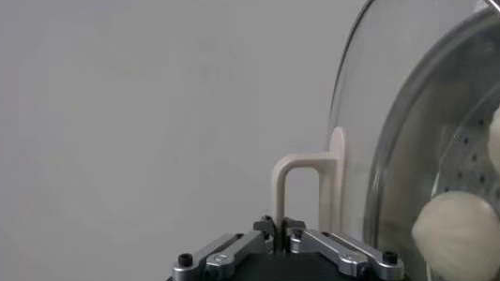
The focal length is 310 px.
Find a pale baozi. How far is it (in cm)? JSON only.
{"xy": [458, 228], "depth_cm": 24.0}
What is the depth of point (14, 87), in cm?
51.7
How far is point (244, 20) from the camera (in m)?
0.513
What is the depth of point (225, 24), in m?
0.513
